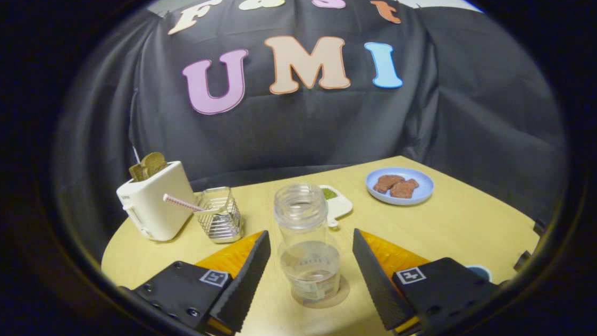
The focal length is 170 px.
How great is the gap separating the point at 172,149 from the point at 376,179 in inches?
31.13

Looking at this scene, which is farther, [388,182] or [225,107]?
[225,107]

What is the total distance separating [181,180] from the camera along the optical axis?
397 mm

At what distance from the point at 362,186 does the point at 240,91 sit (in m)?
0.582

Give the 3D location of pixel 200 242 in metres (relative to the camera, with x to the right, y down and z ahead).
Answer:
(-0.213, 0.179, 0.297)

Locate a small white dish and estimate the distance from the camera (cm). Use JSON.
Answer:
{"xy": [338, 202], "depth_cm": 37.3}

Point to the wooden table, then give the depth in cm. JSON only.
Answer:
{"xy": [450, 228], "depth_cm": 23.9}

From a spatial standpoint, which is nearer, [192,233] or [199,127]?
[192,233]

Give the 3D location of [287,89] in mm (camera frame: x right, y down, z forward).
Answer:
(-50, -351, 619)

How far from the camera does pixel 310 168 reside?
0.759m

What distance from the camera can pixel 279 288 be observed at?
0.603 feet

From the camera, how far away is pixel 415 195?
14.44 inches

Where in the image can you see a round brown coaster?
(339, 297)

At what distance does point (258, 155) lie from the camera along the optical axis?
69.8 centimetres

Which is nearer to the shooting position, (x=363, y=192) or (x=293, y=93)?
(x=363, y=192)

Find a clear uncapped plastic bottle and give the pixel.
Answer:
(307, 244)

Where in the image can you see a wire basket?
(220, 215)

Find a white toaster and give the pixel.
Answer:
(154,204)

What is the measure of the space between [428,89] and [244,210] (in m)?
1.076

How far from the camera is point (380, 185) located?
424 millimetres

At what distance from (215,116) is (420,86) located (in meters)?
1.033

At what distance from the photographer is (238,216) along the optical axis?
355 mm

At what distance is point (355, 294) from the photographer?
0.539 ft
